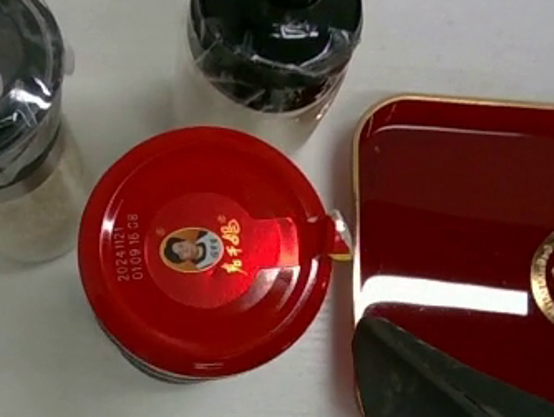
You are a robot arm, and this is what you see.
How far is the spot at [536, 255] from the spot at [284, 47] in metres? A rough figure will do.
~0.19m

Find the distance between the spot at [422, 100] and the camera. Use metres. A rough figure will do.
~0.32m

Is the spot at [256, 344] nearer the camera than the spot at [536, 255], or is it the reverse?
the spot at [256, 344]

How far does the spot at [262, 326] lie from the point of view of this shot in metres? A rough figure will do.
~0.16m

Tell me the distance from the viewpoint to the spot at [284, 47]. Use metres. A rough figure will do.
~0.21m

Let me check the distance from the spot at [422, 100] to the spot at [256, 344]. Use metres. A rough figure will do.
~0.20m

